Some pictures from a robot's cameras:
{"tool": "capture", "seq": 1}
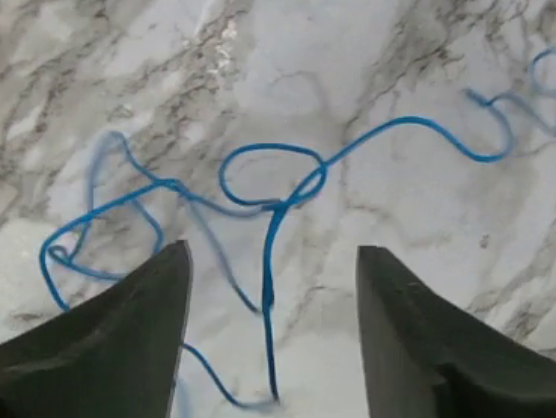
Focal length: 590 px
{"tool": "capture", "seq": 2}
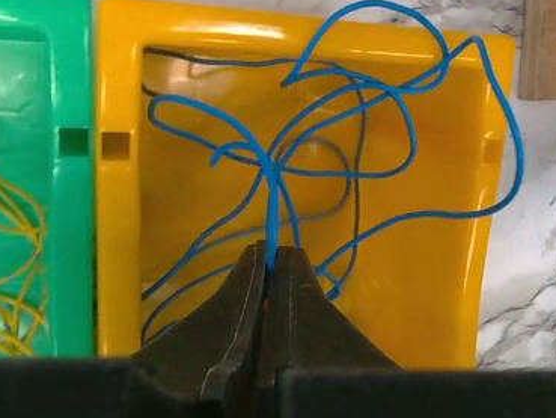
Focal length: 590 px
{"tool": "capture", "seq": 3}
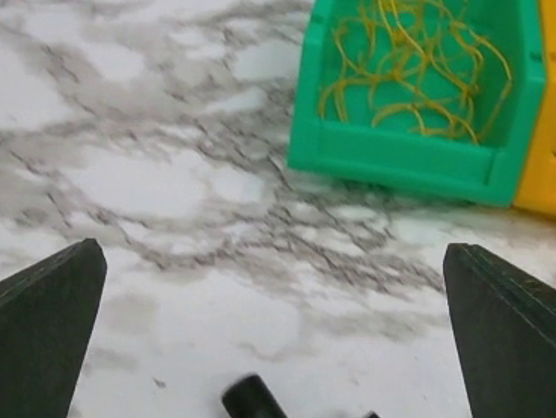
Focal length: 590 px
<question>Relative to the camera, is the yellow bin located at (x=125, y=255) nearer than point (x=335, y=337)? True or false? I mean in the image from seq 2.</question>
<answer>false</answer>
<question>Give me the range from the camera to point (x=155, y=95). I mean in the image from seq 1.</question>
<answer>25.6 cm</answer>
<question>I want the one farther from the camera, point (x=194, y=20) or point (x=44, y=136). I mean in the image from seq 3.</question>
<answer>point (x=194, y=20)</answer>
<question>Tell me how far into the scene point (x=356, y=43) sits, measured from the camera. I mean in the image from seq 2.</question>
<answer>15.6 cm</answer>
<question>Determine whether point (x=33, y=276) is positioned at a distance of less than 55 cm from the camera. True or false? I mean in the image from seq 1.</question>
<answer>true</answer>
